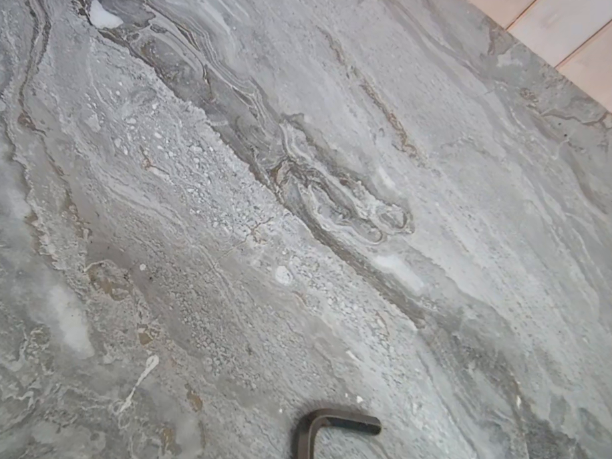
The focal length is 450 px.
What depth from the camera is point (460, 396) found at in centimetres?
27.3

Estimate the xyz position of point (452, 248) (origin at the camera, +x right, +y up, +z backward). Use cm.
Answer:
(9.1, -1.4, -32.9)

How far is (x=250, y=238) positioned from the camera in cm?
24.7

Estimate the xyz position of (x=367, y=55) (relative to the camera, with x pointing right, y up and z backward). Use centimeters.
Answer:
(4.1, 12.3, -38.6)

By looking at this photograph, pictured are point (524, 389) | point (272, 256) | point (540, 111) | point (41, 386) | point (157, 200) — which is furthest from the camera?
point (540, 111)

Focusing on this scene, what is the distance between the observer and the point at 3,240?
17.5 cm

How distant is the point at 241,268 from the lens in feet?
0.77

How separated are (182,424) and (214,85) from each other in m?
0.19

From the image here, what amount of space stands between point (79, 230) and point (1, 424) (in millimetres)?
87

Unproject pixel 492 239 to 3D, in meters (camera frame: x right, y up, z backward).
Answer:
(0.123, -0.009, -0.355)

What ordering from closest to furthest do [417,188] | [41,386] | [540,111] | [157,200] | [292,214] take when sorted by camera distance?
[41,386], [157,200], [292,214], [417,188], [540,111]

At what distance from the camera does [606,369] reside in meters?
0.35

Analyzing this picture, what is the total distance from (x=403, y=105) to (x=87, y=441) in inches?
12.33

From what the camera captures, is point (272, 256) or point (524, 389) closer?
point (272, 256)

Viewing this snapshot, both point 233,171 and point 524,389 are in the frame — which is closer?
point 233,171

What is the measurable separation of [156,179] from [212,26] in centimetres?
12.9

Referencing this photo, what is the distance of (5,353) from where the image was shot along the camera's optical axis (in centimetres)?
15.6

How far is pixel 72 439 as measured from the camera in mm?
156

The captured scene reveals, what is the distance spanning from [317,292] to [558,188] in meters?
0.27

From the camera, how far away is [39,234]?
185 millimetres

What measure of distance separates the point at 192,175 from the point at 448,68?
273 mm

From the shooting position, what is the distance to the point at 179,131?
0.837 ft

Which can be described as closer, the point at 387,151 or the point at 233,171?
the point at 233,171
